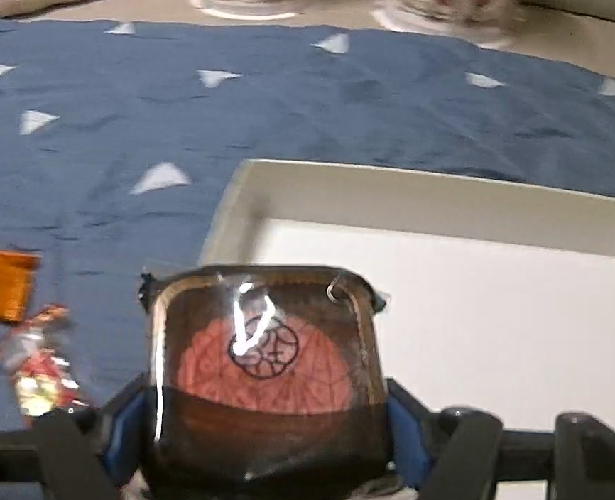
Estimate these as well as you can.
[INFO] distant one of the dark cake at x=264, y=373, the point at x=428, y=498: The dark cake at x=264, y=373
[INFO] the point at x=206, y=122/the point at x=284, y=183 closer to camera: The point at x=284, y=183
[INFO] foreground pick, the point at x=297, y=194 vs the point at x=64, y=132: The point at x=297, y=194
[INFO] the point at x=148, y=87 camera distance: 50.7 centimeters
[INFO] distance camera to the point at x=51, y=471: 6.8 centimeters
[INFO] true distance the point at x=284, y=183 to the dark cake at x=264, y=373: 25.6 centimeters
